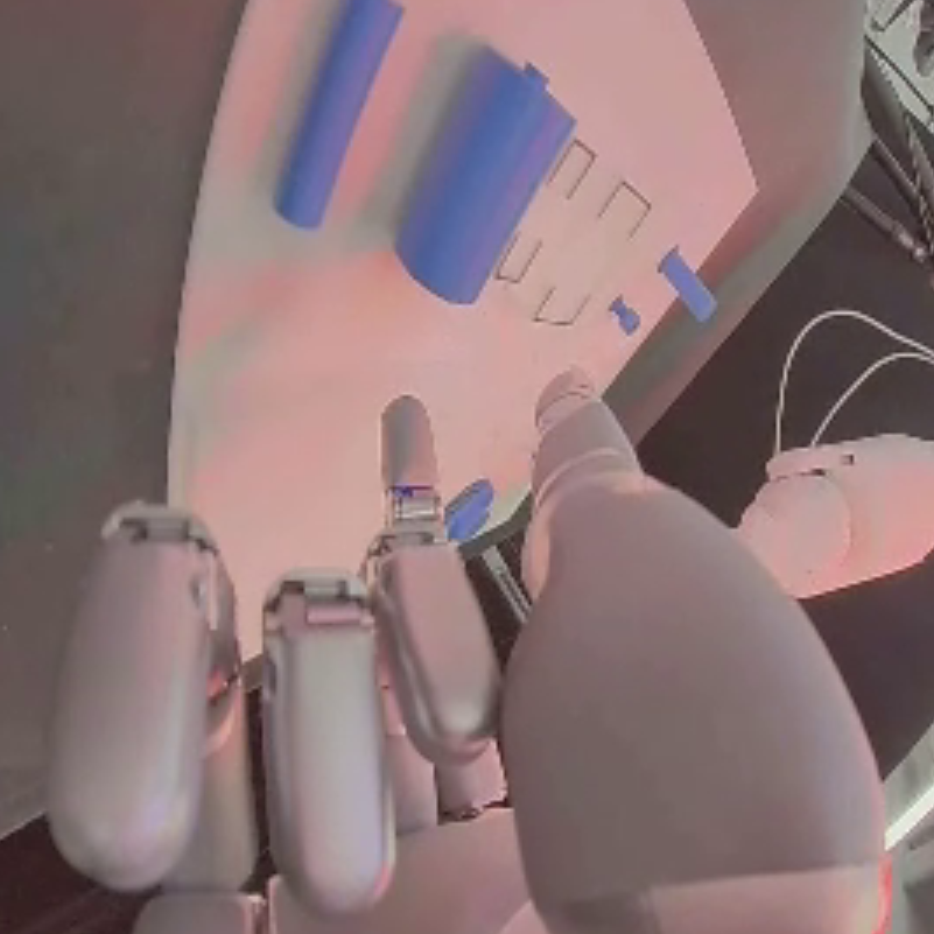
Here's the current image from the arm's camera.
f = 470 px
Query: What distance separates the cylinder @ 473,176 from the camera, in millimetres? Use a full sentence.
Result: The cylinder @ 473,176 is at a depth of 122 mm.
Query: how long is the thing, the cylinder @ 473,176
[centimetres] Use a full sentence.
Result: In real life, the cylinder @ 473,176 is about 6.2 cm long.
